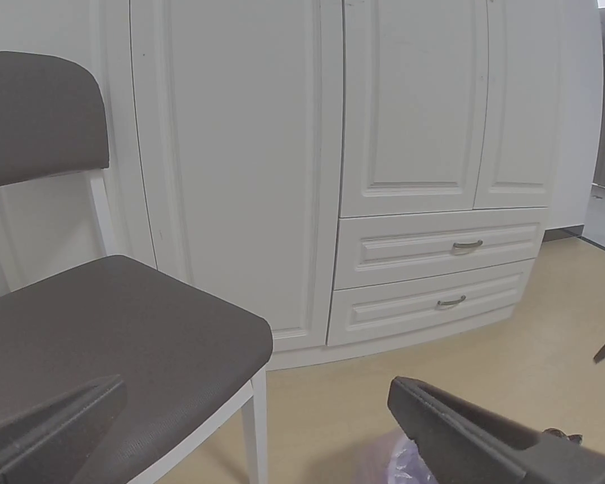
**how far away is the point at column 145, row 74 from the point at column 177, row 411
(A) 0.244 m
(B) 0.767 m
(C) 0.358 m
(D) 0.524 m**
D

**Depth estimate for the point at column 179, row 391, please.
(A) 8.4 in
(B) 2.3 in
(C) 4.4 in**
A

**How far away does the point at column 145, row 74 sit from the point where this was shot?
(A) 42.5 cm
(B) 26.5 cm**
A

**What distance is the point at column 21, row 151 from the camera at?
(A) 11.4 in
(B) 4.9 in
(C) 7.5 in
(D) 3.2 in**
A

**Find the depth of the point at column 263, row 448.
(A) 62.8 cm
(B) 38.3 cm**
B

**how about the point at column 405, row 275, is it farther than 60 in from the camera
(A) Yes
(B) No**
B

